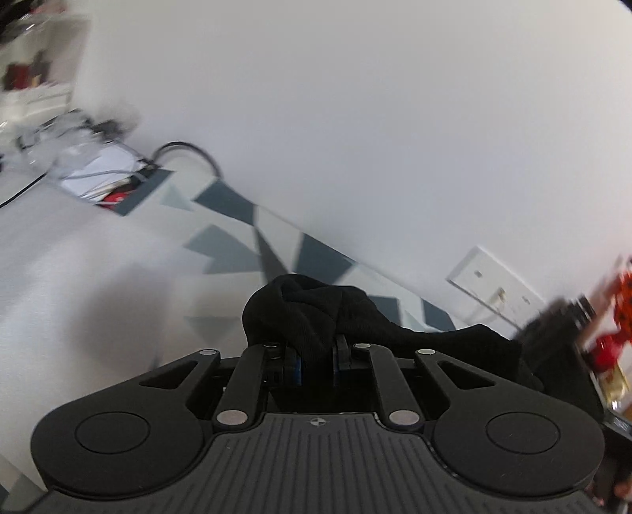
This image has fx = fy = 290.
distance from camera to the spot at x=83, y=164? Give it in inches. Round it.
roughly 14in
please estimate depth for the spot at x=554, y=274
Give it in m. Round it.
roughly 0.54m
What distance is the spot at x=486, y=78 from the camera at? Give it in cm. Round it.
roughly 35cm
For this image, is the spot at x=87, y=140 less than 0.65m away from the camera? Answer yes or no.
yes
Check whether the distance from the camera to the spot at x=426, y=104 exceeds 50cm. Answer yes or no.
no
